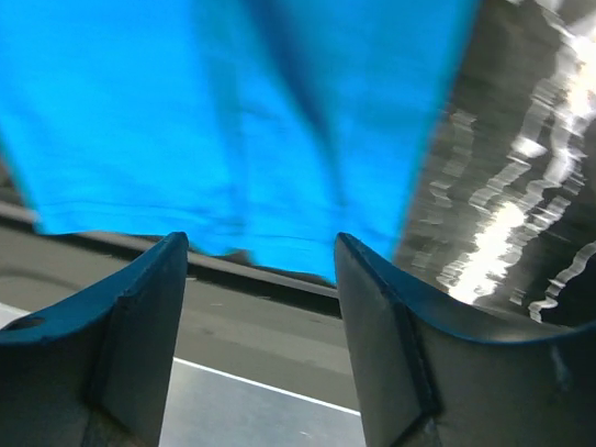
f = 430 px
Q1. What about the blue cloth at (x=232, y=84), within 0.04 m of the jaw tips?
A1. No.

